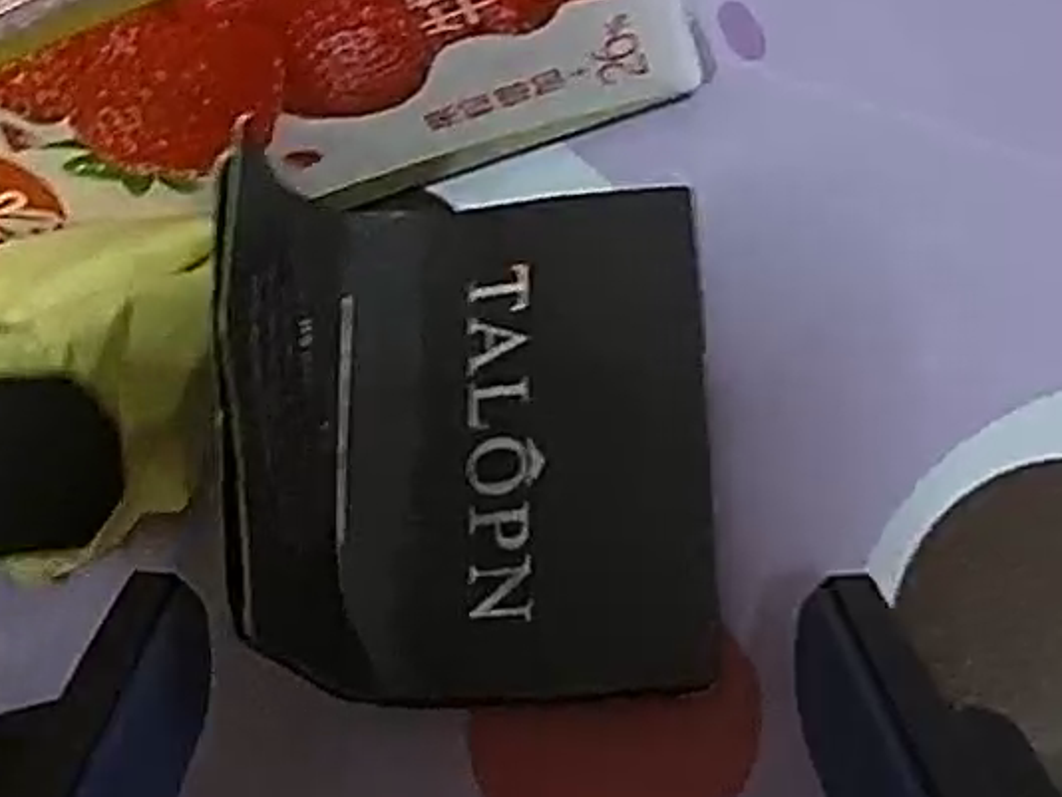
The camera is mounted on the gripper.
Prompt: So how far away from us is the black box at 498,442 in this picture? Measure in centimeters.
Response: Approximately 14 cm

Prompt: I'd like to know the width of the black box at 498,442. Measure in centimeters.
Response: Approximately 5 cm

